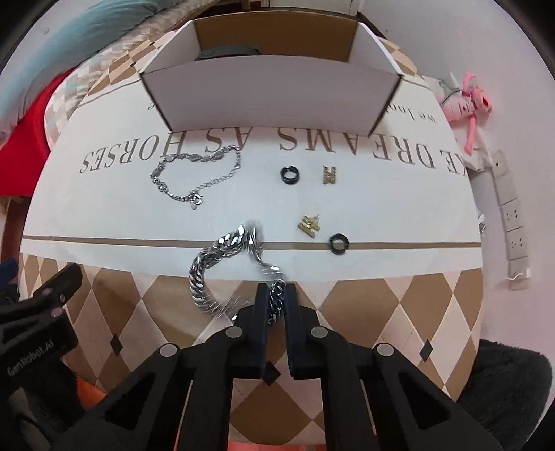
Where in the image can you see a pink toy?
(461, 104)

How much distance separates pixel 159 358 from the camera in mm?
60

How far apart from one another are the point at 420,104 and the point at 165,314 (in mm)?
338

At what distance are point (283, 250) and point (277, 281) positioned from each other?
0.068 feet

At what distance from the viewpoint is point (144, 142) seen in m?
0.16

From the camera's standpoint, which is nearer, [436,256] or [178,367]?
[178,367]

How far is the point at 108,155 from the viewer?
16.0 centimetres

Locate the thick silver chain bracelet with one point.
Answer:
[222,250]

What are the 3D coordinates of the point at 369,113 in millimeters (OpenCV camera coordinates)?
(73, -95, 136)

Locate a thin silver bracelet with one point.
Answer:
[194, 177]

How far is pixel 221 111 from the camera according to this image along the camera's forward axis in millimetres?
143

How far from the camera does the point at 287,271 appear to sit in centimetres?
13.5

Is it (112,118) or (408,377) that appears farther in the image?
(112,118)

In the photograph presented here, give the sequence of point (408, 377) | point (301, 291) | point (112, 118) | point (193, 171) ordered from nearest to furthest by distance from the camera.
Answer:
point (408, 377), point (301, 291), point (193, 171), point (112, 118)

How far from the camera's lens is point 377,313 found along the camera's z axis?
12.8 centimetres

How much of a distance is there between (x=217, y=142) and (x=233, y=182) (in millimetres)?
42

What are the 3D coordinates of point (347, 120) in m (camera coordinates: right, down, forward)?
(0.057, -0.093, 0.147)

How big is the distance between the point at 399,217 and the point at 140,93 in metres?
0.32

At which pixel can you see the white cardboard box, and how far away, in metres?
[271,94], 0.127 metres

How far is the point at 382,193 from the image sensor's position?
0.489ft

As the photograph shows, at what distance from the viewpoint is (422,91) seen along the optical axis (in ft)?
0.63
